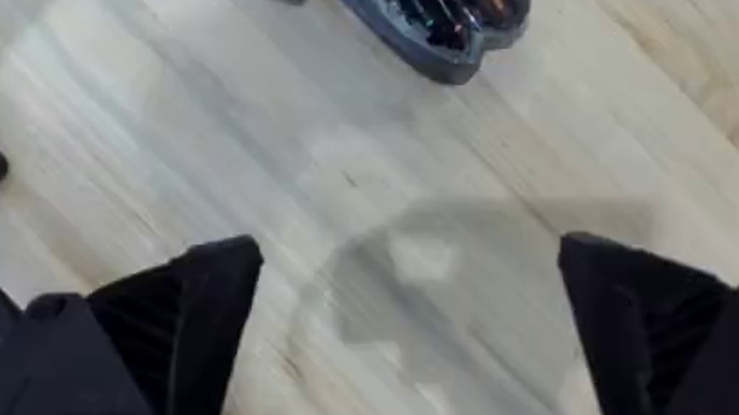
- the spot at x=294, y=95 depth from viewpoint: 48 cm
- range to the spot at x=44, y=6: 49 cm
- point-to-point distance the spot at x=294, y=95–the spot at x=500, y=154: 15 cm
- camera range to the spot at x=500, y=154: 47 cm
- the spot at x=281, y=91 distance to camera: 48 cm
- the spot at x=566, y=328 z-depth: 47 cm
- the spot at x=502, y=191 observed depth: 47 cm
- est. distance the spot at x=281, y=91 to the spot at x=566, y=328: 26 cm
